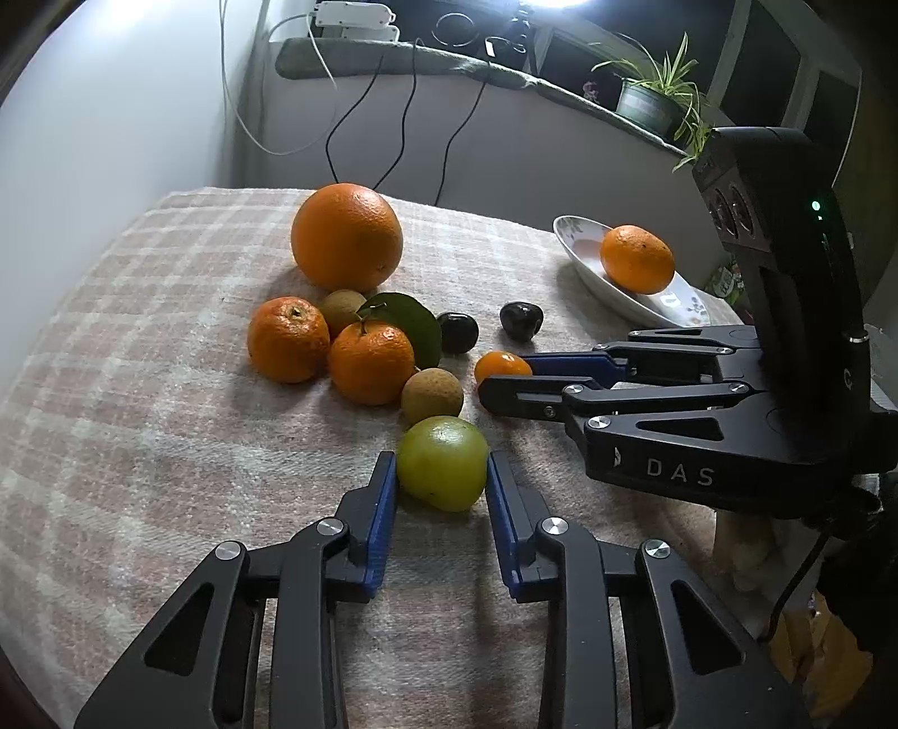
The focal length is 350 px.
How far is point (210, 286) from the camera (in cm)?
17.4
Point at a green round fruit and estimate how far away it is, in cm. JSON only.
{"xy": [441, 456], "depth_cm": 10.8}
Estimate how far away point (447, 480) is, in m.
0.106
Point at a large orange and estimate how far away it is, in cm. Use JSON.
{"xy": [344, 234], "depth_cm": 16.3}
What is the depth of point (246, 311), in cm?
16.7
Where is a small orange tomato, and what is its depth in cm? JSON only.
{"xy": [494, 363], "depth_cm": 16.1}
